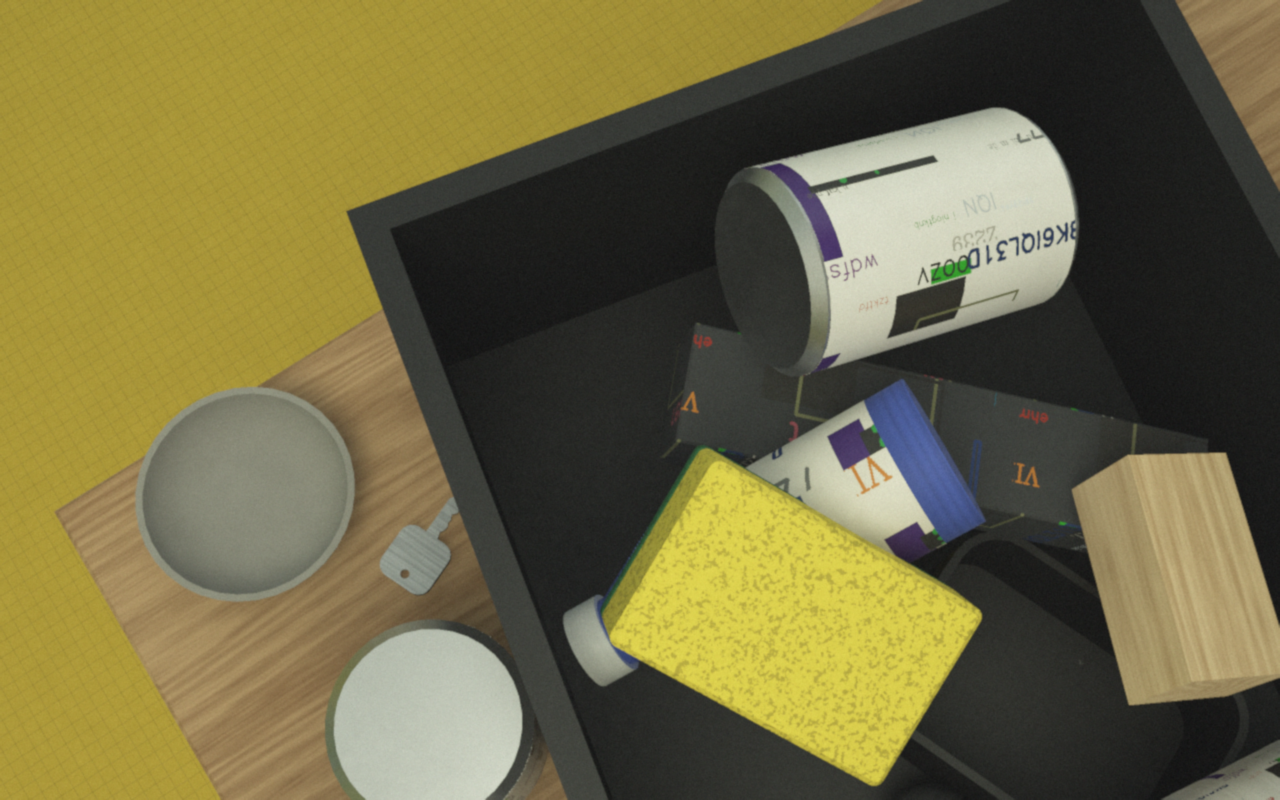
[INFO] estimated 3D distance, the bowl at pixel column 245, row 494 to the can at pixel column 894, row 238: 317 mm
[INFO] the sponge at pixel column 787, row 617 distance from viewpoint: 481 mm
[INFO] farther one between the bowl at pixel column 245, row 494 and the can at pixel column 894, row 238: the bowl
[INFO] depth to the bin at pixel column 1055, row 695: 641 mm
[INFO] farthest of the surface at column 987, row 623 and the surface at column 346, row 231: the surface at column 346, row 231
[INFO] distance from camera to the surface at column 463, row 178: 524 mm
